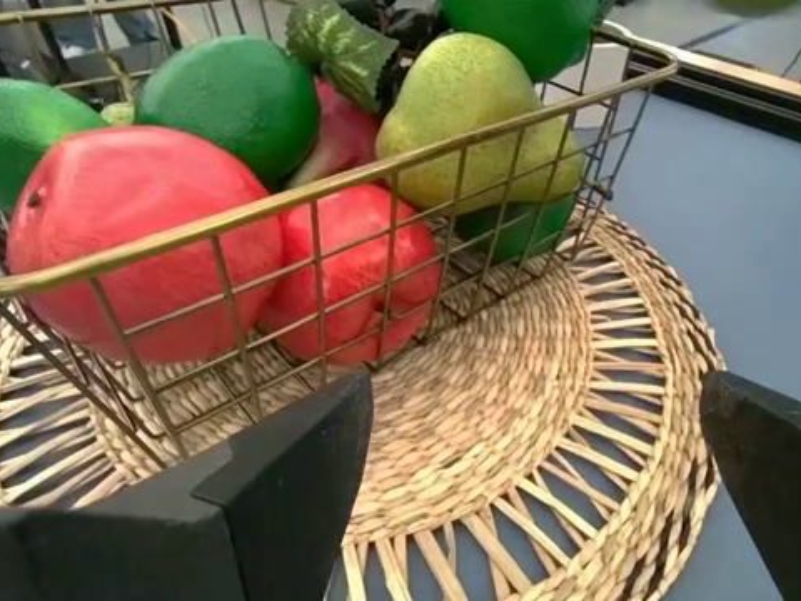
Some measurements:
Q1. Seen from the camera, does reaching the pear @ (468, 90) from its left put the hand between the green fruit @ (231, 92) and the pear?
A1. yes

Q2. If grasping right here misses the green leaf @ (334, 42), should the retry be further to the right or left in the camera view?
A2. left

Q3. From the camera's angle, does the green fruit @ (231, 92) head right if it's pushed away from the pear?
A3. no

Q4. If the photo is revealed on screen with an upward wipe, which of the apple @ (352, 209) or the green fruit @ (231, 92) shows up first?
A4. the apple

